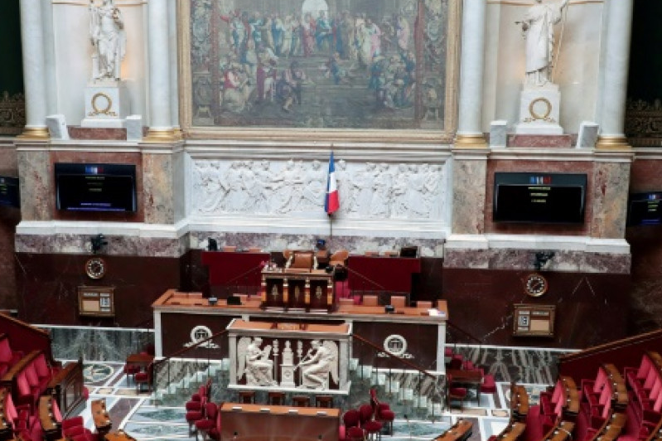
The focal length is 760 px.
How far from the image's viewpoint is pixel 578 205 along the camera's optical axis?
1446cm

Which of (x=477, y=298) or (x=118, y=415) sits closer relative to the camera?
(x=118, y=415)

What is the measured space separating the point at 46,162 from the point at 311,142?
5432mm

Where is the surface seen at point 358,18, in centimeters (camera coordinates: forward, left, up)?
(1524, -55, 406)

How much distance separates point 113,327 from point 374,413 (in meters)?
6.42

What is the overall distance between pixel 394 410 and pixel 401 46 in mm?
7163

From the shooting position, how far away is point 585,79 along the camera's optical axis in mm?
14942

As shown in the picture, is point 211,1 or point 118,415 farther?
point 211,1

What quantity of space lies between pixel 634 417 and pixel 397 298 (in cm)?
477

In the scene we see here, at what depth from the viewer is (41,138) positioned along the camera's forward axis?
15325mm

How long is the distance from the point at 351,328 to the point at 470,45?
5.96 metres

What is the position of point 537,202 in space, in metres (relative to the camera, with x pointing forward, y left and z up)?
(14.57, -3.94, 0.34)

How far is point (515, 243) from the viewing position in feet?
48.1

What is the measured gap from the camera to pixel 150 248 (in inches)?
600

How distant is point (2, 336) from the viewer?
41.5 feet

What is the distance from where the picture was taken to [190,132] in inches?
625

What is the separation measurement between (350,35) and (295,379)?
23.1 ft

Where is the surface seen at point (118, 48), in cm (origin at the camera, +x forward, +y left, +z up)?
(1554, 438, 355)

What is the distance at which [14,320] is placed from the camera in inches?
521

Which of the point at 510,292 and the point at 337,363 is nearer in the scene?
the point at 337,363

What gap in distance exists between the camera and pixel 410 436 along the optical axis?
1164 cm
